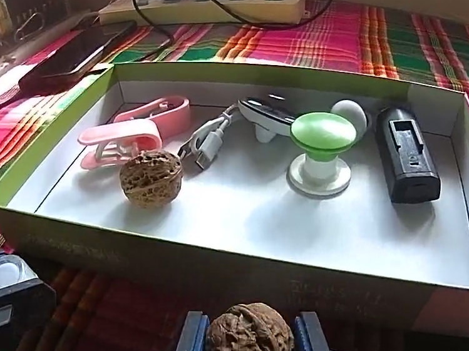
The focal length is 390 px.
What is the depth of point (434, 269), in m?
0.162
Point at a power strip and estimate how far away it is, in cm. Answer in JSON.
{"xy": [268, 4], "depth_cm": 36.9}
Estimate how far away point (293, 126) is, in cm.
18.7
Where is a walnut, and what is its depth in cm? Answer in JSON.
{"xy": [150, 179], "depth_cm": 18.0}
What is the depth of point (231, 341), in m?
0.103
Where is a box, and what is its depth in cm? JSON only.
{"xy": [439, 266], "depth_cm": 16.3}
